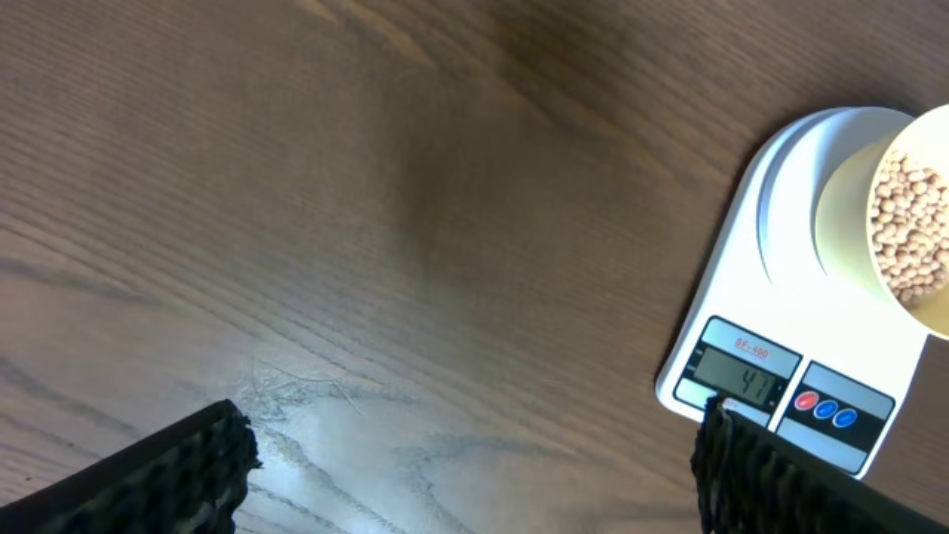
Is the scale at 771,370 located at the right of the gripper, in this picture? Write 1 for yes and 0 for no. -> 1
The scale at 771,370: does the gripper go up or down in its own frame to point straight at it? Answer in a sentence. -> Shift down.
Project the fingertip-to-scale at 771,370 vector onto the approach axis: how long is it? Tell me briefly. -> 16.0 centimetres or so.
